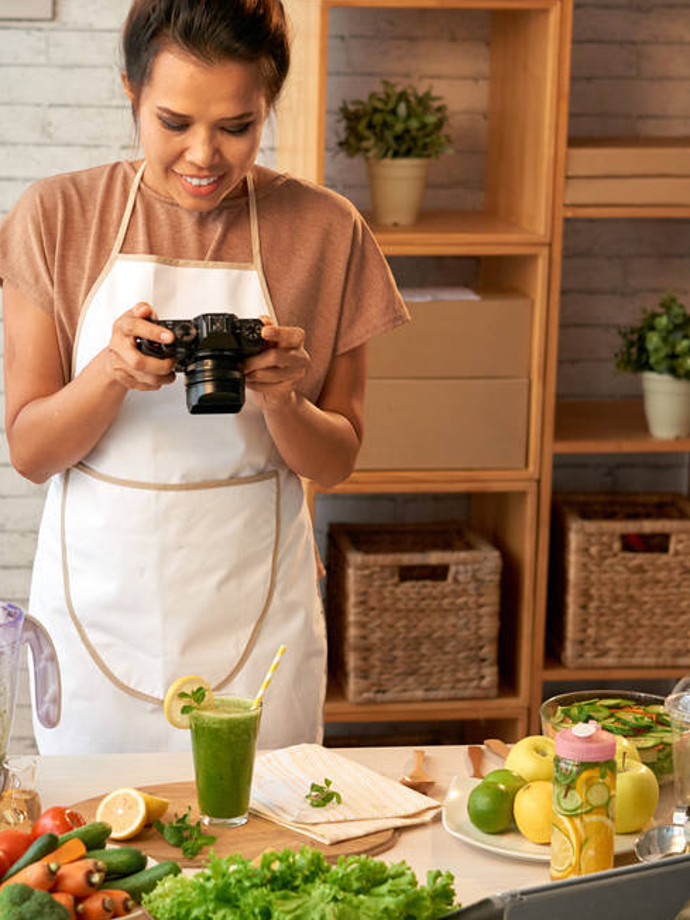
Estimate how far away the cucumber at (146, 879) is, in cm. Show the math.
Edge pixels: (126, 893), (175, 862)
Real size ≈ 5.6 cm
Size in pixels = √((175 - 126)² + (893 - 862)²) = 58 px
Focal length ≈ 1590 px
Depth = focal length × real size / size in pixels = 1590 × 5.6 / 58 = 153.5 cm
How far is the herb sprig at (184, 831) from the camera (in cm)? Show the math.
Edge pixels: (166, 815), (200, 856)
Real size ≈ 5.6 cm
Size in pixels = √((200 - 166)² + (856 - 815)²) = 53 px
Depth = focal length × real size / size in pixels = 1590 × 5.6 / 53 = 168.0 cm
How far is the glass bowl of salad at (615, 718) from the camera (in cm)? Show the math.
Edge pixels: (540, 709), (673, 766)
Real size ≈ 16.6 cm
Size in pixels = √((673 - 540)² + (766 - 709)²) = 145 px
Depth = focal length × real size / size in pixels = 1590 × 16.6 / 145 = 182.0 cm
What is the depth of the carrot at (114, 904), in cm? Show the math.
Edge pixels: (87, 907), (136, 901)
Real size ≈ 4.5 cm
Size in pixels = √((136 - 87)² + (907 - 901)²) = 49 px
Depth = focal length × real size / size in pixels = 1590 × 4.5 / 49 = 146.0 cm
